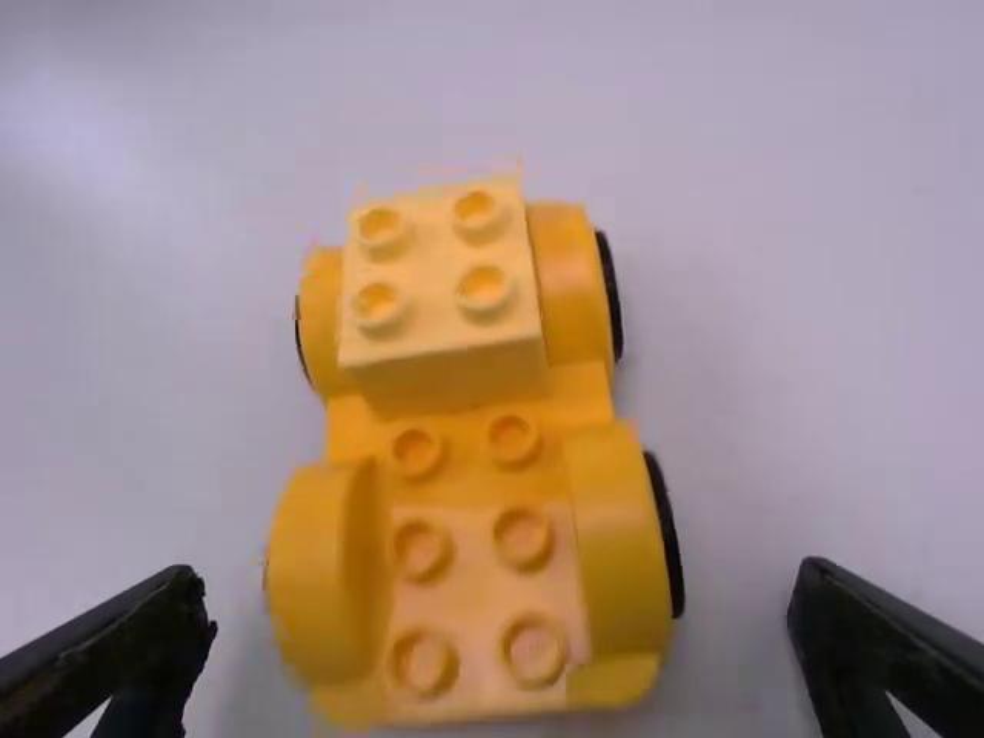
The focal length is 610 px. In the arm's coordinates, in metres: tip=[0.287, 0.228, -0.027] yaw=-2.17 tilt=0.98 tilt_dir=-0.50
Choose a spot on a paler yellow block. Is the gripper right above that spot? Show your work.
Paler yellow block: pixel (446, 292)
Going straight down, the gripper lands at: (498, 597)
Gap right in the image ≈ -0.003 m
Gap up in the image ≈ 0.039 m
Image right, in the arm's axes = (cos(yaw), sin(yaw)) = (cos(-2.17), sin(-2.17)) = (-0.564, -0.826)
Image up, in the arm's axes = (-sin(yaw), cos(yaw)) = (0.826, -0.564)
Move = gap right × image right + gap up × image up = -0.003 × (-0.564, -0.826) + 0.039 × (0.826, -0.564) = (0.034, -0.020) m
Target = tip + move = (0.287, 0.228) + (0.034, -0.020) = (0.321, 0.208) m
Length of the move = √(0.034² + (-0.020)²) = 0.039 m
Lined up (within 0.02 m)? 0.039 ≥ 0.02, so no
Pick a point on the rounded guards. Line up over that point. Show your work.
Rounded guards: pixel (617, 538)
Going straight down, the gripper lands at: (498, 597)
Gap right in the image ≈ 0.018 m
Gap up in the image ≈ 0.002 m
Image right, in the arm's axes = (cos(yaw), sin(yaw)) = (cos(-2.17), sin(-2.17)) = (-0.564, -0.826)
Image up, in the arm's axes = (-sin(yaw), cos(yaw)) = (0.826, -0.564)
Move = gap right × image right + gap up × image up = 0.018 × (-0.564, -0.826) + 0.002 × (0.826, -0.564) = (-0.008, -0.016) m
Target = tip + move = (0.287, 0.228) + (-0.008, -0.016) = (0.279, 0.212) m
Length of the move = √((-0.008)² + (-0.016)²) = 0.018 m
Already lined up (within 0.02 m)? 0.018 < 0.02, so yes
